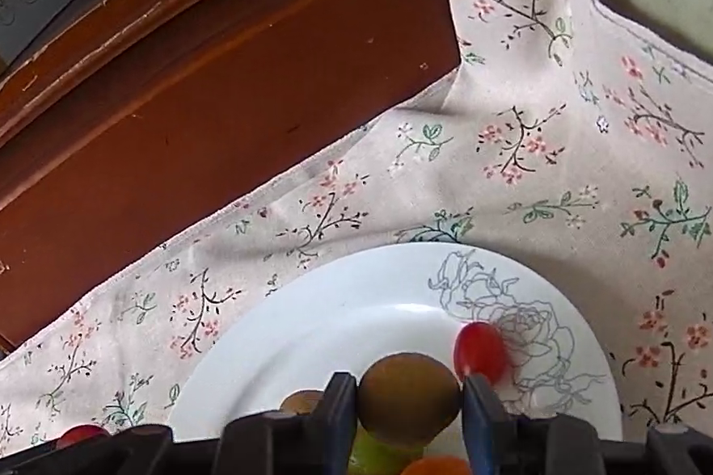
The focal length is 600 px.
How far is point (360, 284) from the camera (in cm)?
28.3
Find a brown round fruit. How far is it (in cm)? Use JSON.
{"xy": [407, 397], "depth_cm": 13.5}
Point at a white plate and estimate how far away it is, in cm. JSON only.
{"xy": [362, 307], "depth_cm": 27.8}
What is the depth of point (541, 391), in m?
0.211
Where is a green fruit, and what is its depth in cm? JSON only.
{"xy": [375, 464], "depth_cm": 20.1}
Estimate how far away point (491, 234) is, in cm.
27.0
